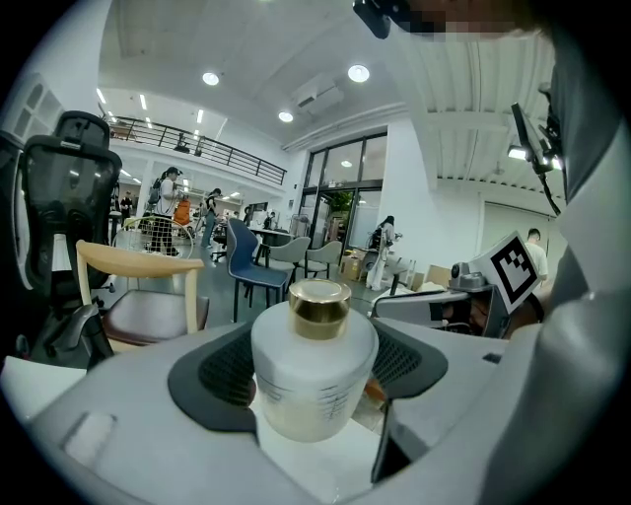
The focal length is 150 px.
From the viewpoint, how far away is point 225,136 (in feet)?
14.56

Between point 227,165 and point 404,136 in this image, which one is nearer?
point 404,136

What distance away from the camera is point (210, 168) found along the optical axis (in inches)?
164.00

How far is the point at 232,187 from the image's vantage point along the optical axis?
550.0 cm

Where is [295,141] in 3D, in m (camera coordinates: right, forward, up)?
(-0.798, 5.421, 4.554)

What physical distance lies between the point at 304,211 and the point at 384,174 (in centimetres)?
337.0

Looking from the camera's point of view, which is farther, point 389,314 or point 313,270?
point 313,270

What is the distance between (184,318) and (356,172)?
17.632ft

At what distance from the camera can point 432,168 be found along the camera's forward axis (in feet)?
6.78

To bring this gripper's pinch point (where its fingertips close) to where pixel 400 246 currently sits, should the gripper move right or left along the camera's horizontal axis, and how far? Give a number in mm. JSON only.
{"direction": "right", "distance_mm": 2063}

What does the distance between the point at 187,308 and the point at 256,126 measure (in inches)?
287.72

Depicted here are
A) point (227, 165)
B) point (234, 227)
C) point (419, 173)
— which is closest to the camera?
point (234, 227)

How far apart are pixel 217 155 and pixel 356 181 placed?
16.895ft

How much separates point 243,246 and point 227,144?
6.01m

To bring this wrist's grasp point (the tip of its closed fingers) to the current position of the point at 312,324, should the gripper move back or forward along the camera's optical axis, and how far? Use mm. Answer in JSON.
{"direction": "back", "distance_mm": 48}

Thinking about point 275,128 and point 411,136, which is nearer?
point 411,136

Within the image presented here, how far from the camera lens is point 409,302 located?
0.14 metres

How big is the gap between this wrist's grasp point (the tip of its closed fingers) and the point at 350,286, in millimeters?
2857

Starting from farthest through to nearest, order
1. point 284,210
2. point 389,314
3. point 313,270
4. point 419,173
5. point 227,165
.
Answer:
point 284,210
point 227,165
point 419,173
point 313,270
point 389,314

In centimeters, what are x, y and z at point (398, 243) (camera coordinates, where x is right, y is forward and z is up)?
(203.8, 331.5, 16.5)

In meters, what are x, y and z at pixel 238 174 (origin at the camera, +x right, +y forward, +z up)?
(-2.856, 4.883, 2.849)

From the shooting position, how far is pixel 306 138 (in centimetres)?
518.9

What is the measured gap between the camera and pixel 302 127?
5.17 m

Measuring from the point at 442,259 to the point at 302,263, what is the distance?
10.035 ft

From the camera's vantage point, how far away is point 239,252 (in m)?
1.05

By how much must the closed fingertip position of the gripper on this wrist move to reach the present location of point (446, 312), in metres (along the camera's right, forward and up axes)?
(0.133, 0.012, -0.013)

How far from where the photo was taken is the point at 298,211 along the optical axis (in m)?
6.13
